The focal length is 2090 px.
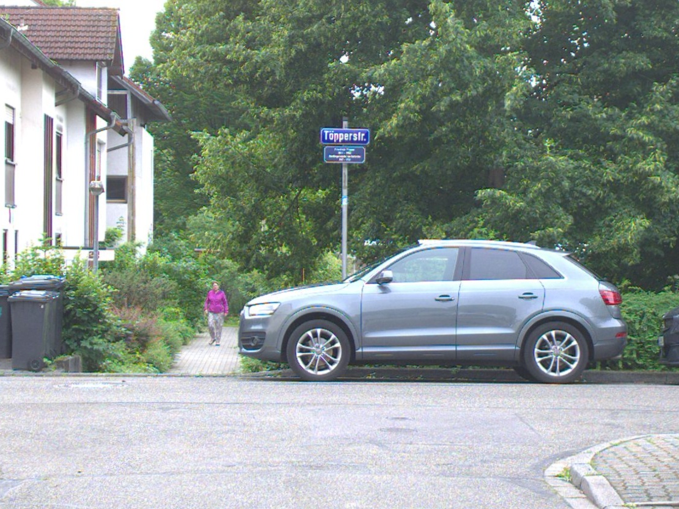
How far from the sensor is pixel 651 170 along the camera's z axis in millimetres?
26353

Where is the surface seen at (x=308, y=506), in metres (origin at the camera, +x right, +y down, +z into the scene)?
(-0.18, 1.44, 11.98)

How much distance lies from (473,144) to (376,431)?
9.76 metres

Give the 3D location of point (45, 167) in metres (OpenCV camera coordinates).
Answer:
(-6.90, -2.04, 49.10)

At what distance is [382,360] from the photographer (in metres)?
22.8

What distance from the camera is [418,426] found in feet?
57.5

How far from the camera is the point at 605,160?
30862 mm

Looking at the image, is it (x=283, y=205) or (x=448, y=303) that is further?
(x=283, y=205)

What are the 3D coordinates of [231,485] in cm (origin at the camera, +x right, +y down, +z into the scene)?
(-68, 144, 1314)

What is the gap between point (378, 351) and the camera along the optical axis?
2275 cm

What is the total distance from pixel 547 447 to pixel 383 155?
374 inches

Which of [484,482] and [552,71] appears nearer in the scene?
[484,482]

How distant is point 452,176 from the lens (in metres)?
26.8

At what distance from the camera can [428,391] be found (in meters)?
21.5

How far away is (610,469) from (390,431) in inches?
136

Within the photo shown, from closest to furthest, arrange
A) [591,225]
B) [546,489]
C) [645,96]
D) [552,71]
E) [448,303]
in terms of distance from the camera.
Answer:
[546,489], [448,303], [591,225], [645,96], [552,71]

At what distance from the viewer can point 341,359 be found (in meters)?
22.8

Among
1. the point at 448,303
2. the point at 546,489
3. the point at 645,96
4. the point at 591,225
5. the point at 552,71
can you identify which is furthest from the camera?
the point at 552,71

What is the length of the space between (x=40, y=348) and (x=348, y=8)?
5909 mm

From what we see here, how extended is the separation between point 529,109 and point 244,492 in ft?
42.6

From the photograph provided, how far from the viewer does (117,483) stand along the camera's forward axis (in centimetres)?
1337

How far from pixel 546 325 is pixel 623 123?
5.04 meters
